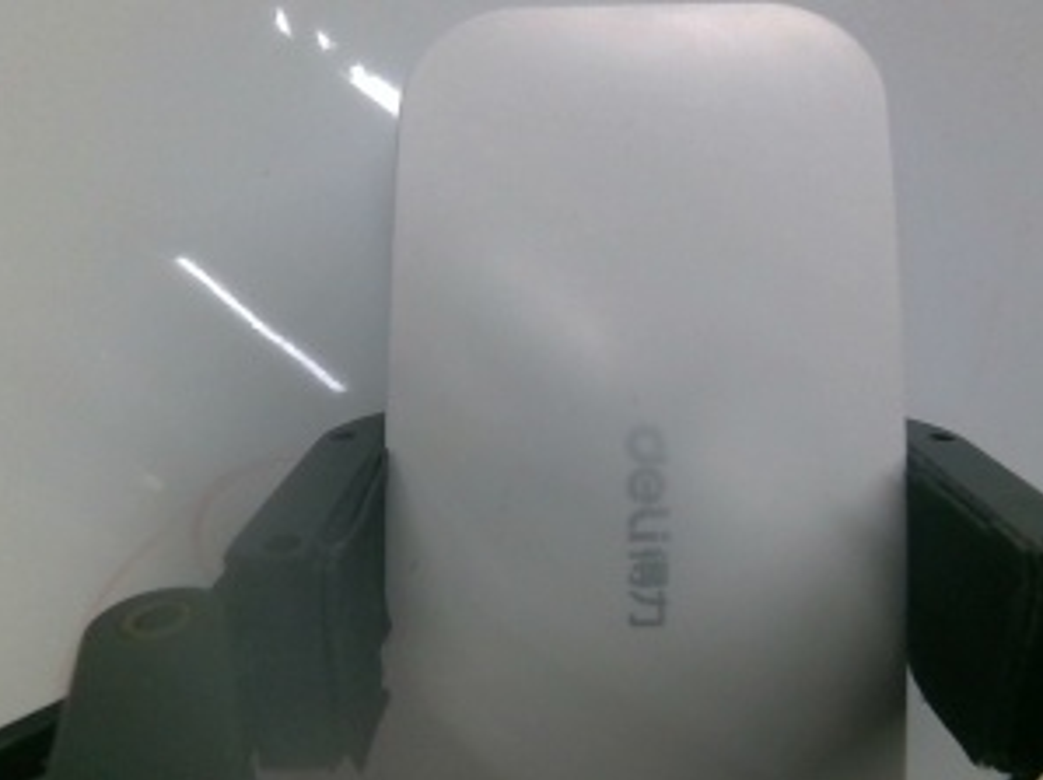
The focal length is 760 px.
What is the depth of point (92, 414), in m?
0.116
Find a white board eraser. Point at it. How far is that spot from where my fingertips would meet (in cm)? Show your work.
Where the fingertips would meet: at (621, 477), depth ≈ 11.2 cm
White board eraser: at (642, 659), depth ≈ 8.5 cm
Forward = object depth - fingertip depth = 8.5 - 11.2 = -2.7 cm
Right of the fingertips ≈ 0.0 cm
Down from the fingertips ≈ 1.8 cm
Distance = √(forward² + right² + down²) = √((-2.7)² + 0.0² + 1.8²) = 3.2 cm
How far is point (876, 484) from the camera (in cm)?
8.6
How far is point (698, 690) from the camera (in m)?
0.085
